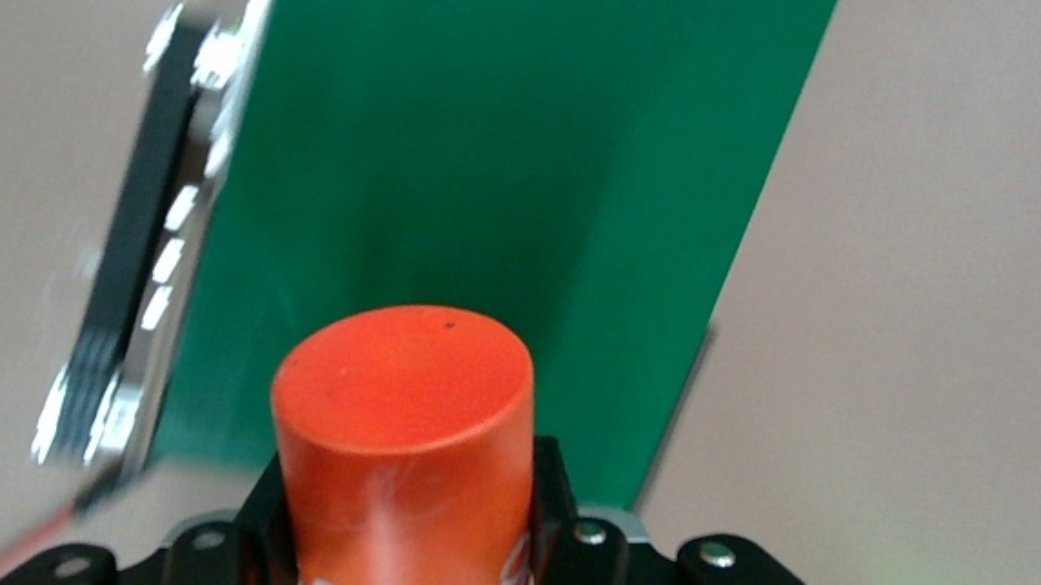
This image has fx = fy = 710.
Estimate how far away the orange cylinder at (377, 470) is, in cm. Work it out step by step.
True span ≈ 4.2 cm
Opposite edges: (282, 470), (531, 470)
Apparent span = 531 - 282 = 249 px
Distance = focal length · true span / apparent span = 710 · 4.2 / 249 = 12.0 cm
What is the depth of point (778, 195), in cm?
29.6
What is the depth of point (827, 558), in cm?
35.6
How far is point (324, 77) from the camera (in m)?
0.174
